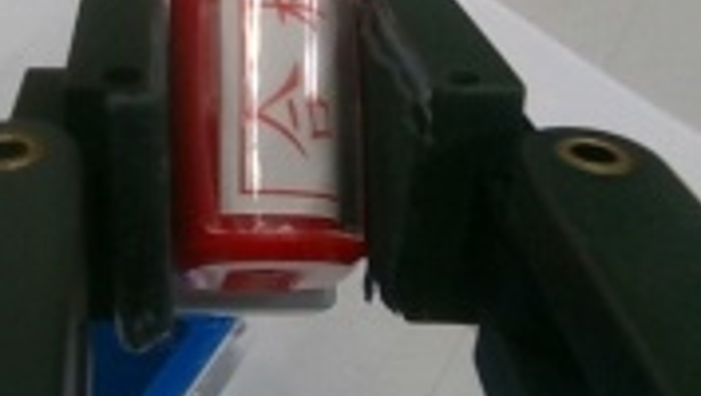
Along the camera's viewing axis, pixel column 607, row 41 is 0.325 m out.
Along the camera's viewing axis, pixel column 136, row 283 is 0.090 m out.
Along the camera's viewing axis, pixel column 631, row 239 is 0.073 m out.
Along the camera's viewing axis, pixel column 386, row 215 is 0.096 m out.
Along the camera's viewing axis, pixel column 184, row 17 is 0.101 m out.
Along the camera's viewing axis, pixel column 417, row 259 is 0.093 m out.
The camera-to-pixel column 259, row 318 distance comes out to 0.229 m.
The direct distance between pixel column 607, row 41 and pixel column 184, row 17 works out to 0.252 m.
